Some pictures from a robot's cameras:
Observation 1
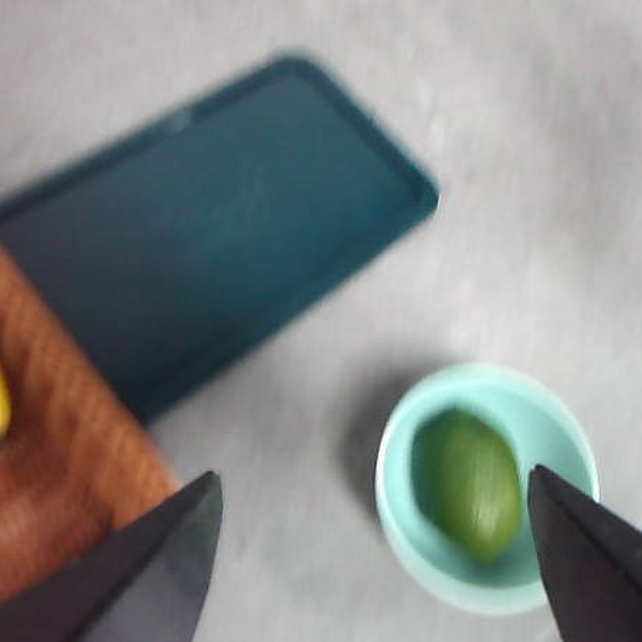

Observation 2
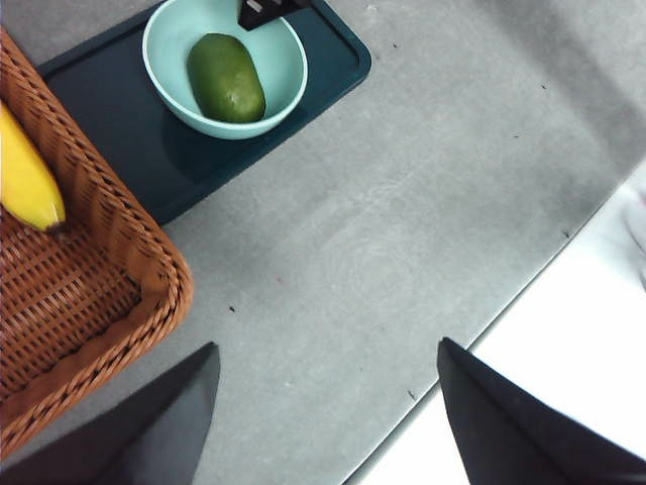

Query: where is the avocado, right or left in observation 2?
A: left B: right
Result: A
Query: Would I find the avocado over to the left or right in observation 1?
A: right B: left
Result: A
